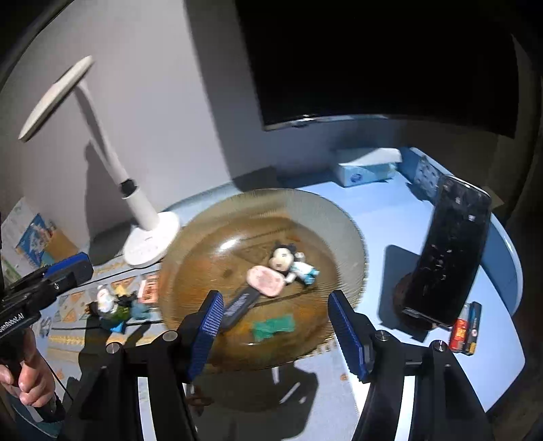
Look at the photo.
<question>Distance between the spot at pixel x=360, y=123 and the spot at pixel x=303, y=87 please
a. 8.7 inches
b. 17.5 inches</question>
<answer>a. 8.7 inches</answer>
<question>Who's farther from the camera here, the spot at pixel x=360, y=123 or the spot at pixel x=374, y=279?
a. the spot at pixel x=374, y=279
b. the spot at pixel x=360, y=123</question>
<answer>b. the spot at pixel x=360, y=123</answer>
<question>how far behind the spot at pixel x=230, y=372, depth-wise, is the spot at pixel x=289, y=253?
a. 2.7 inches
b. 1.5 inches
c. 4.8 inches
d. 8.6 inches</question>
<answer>a. 2.7 inches</answer>
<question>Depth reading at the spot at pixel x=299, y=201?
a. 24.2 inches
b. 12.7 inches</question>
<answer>b. 12.7 inches</answer>
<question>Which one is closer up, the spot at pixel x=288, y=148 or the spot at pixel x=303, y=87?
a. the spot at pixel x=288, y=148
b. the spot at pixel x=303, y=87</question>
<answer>b. the spot at pixel x=303, y=87</answer>
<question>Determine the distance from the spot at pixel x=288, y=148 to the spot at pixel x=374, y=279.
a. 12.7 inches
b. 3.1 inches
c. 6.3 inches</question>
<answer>a. 12.7 inches</answer>
